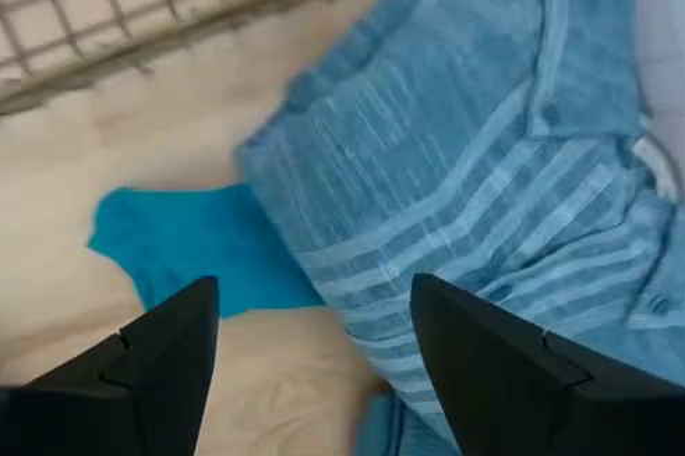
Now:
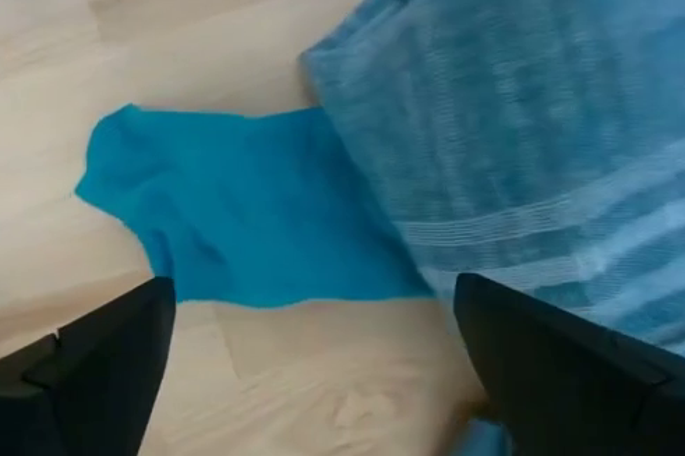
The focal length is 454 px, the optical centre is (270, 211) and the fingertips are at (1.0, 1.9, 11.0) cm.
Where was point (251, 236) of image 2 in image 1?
[205, 268]
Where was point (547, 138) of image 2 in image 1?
[349, 203]
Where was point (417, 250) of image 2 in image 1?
[308, 272]
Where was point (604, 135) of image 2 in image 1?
[378, 199]
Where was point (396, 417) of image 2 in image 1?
[319, 399]
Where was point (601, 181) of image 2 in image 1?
[384, 224]
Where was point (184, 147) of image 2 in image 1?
[161, 213]
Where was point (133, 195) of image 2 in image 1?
[127, 246]
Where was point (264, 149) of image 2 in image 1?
[212, 213]
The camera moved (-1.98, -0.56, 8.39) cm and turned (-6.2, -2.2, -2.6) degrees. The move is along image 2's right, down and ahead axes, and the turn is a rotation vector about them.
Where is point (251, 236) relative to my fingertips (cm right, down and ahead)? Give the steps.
Match in image 1: (205, 268)
Lens distortion: small
Without the rotation = (205, 268) rotated by (6.2, 2.2, 2.6) degrees = (222, 216)
Shift in x = 222 − 251 = -29 px
Pixels from centre = 222 − 270 = -48 px
Depth = (focal length × move right − pixels from centre × move ahead) / shift = (454 × (-1.98) − (-48) × 8.39) / (-29) = (-898.92 − (-402.72)) / (-29) = -496.2 / (-29) = 17.1 cm
Right of the camera = (x − centre x) × depth / focal length = (251 − 270) × 17.1 / 454 = -0.7 cm
Down from the camera = (y − centre y) × depth / focal length = (236 − 211) × 17.1 / 454 = 0.9 cm
Offset = (right, down, depth) − fingertips = (-0.7, 0.9, 17.1) − (1.0, 1.9, 11.0) = (-1.7, -1.0, 6.1) cm
Would the fingertips close on that exact spot? no
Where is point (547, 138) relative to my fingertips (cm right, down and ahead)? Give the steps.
Match in image 1: (349, 203)
Lens distortion: small
Without the rotation = (349, 203) rotated by (6.2, 2.2, 2.6) degrees = (369, 157)
Shift in x = 369 − 547 = -178 px
Pixels from centre = 369 − 270 = 99 px
Depth = (focal length × move right − pixels from centre × move ahead) / shift = (454 × (-1.98) − 99 × 8.39) / (-178) = (-898.92 − 830.61) / (-178) = -1729.53 / (-178) = 9.7 cm
Right of the camera = (x − centre x) × depth / focal length = (547 − 270) × 9.7 / 454 = 5.9 cm
Down from the camera = (y − centre y) × depth / focal length = (138 − 211) × 9.7 / 454 = -1.6 cm
Offset = (right, down, depth) − fingertips = (5.9, -1.6, 9.7) − (1.0, 1.9, 11.0) = (4.9, -3.5, -1.3) cm
Would the fingertips close on that exact spot? no
